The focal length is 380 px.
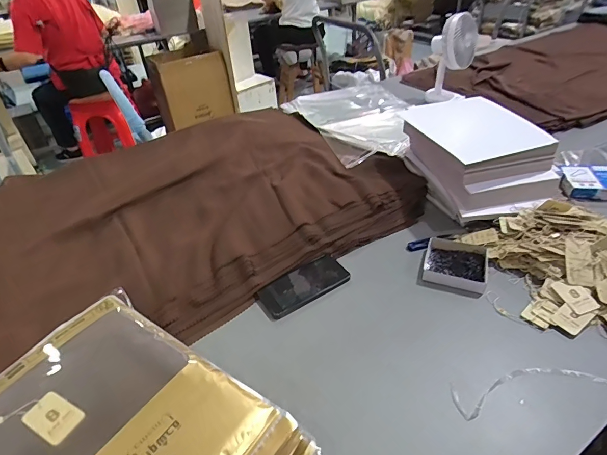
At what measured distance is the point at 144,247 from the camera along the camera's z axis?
73.6cm

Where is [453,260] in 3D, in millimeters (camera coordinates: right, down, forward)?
(283, 62, 724)

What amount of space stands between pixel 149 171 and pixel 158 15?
2039 millimetres

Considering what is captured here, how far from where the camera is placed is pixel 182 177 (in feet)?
3.036

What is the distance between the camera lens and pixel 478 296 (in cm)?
65.5

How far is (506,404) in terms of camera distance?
1.719 feet

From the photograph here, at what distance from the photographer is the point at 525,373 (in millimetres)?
545

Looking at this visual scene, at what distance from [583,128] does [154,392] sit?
4.308 ft

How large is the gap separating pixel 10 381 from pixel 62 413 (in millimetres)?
99

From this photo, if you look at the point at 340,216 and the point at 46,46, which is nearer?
the point at 340,216

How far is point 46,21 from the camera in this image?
2.009 metres

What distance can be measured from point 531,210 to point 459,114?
1.254ft

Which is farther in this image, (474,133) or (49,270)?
(474,133)

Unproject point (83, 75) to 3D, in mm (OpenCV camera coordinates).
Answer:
(-1233, -850, 2150)

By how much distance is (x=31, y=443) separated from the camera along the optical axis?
0.418 metres

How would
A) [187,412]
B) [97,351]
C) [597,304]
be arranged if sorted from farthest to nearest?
[597,304] > [97,351] > [187,412]

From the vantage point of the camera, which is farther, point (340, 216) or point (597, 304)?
point (340, 216)

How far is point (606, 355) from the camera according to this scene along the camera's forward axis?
1.879 feet

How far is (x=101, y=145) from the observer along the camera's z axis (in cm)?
256.2

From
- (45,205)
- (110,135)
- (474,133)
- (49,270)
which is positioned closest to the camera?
(49,270)

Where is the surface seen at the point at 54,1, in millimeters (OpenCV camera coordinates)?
(-1304, -1182, 2012)

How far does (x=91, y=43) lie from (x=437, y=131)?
206.7 centimetres

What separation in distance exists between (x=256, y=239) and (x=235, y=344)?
0.723 ft
